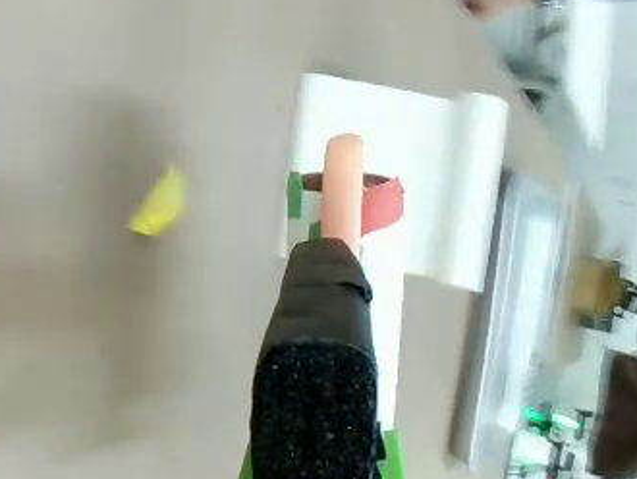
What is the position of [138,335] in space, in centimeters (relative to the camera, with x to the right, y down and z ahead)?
(-7.4, 3.8, 27.5)

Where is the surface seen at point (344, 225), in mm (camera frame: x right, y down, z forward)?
(7, -4, 195)

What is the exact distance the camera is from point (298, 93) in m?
0.364

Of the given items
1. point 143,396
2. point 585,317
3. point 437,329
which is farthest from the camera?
point 585,317

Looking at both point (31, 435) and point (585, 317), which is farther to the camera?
point (585, 317)

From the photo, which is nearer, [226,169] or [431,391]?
[226,169]

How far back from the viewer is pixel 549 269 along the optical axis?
104.4cm

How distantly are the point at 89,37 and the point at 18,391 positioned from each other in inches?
4.97

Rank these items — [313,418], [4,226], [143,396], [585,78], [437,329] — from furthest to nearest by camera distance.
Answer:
[585,78], [437,329], [143,396], [4,226], [313,418]

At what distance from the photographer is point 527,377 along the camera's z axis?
104.5 cm

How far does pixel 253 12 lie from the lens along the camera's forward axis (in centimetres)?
31.7

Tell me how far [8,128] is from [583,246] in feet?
8.983

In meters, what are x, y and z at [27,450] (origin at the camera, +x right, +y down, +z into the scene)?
(-0.104, 0.075, 0.227)

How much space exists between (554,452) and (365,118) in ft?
6.730

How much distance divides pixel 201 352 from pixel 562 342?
2.477 meters

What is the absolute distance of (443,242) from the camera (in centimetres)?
37.9

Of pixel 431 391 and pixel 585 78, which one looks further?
pixel 585 78

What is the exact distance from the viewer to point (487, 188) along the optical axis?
0.377m

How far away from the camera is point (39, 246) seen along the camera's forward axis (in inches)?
8.88

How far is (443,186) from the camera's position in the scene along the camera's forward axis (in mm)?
381

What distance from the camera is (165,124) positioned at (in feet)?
0.899

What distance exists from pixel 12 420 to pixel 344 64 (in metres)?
0.275
